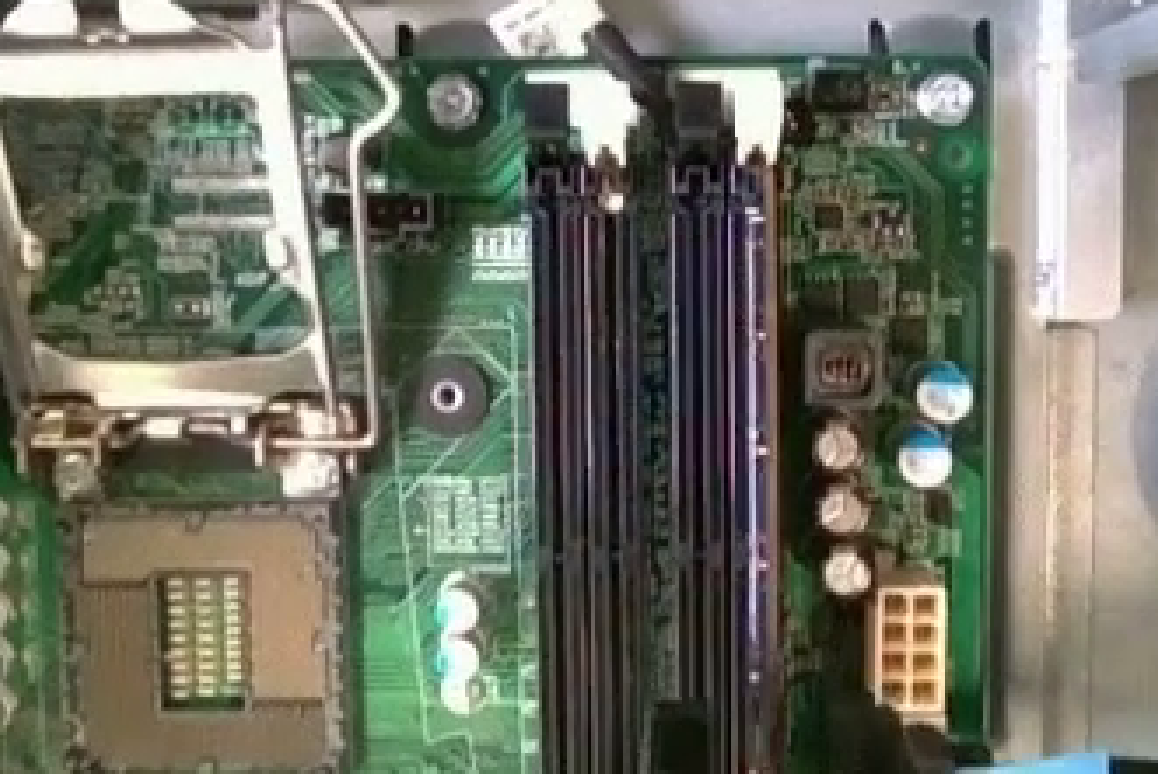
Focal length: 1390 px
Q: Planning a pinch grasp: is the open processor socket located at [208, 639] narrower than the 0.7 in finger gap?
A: no
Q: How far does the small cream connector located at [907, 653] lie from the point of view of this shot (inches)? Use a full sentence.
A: The small cream connector located at [907, 653] has a depth from the camera of 7.8 in.
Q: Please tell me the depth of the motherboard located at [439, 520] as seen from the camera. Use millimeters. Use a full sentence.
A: The distance between the lens and the motherboard located at [439, 520] is 209 mm.
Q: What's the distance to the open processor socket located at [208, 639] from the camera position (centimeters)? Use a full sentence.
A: Seen from the camera, the open processor socket located at [208, 639] lies at a depth of 20.9 cm.
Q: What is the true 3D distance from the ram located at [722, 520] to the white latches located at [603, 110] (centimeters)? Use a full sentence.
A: The ram located at [722, 520] and the white latches located at [603, 110] are 6.2 cm apart.
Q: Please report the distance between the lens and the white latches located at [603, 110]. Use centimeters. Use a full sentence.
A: In this image, the depth of the white latches located at [603, 110] is roughly 18.8 cm.
